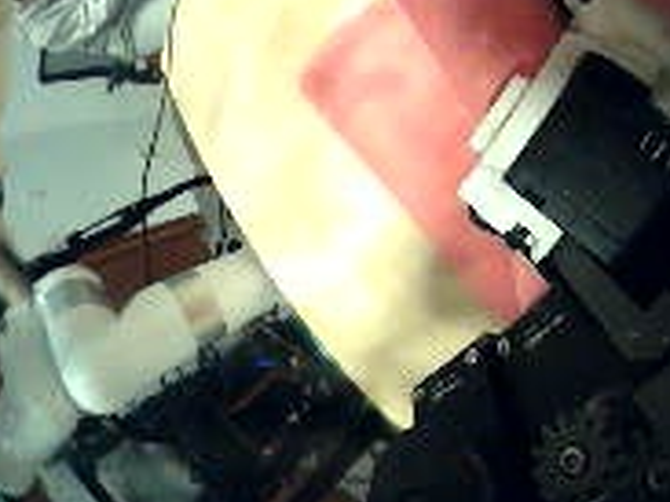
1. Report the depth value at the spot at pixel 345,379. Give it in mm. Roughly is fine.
452
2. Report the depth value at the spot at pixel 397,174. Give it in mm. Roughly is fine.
182
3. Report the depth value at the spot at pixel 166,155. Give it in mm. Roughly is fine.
1633
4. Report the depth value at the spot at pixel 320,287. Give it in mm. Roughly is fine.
312
